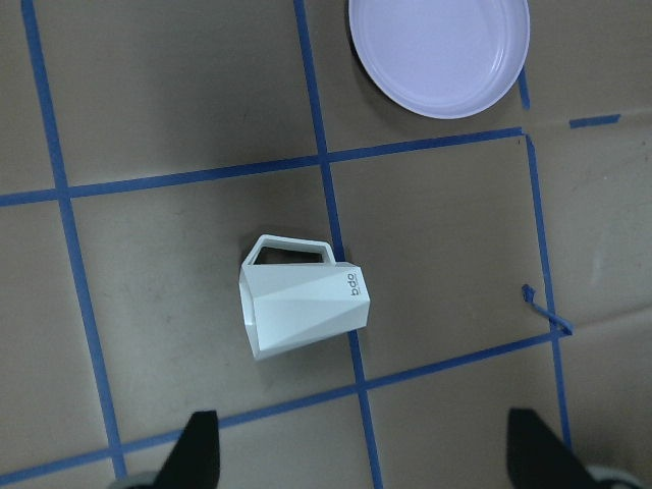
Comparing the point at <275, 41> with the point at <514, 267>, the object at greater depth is the point at <514, 267>.
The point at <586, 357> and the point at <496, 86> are 34 cm apart.
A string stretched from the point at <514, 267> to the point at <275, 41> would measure 35 cm.
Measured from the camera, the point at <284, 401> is 47 cm away.
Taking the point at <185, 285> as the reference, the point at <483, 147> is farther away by 7 cm.
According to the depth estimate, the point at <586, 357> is 56 cm from the camera.
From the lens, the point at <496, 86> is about 50 cm away.
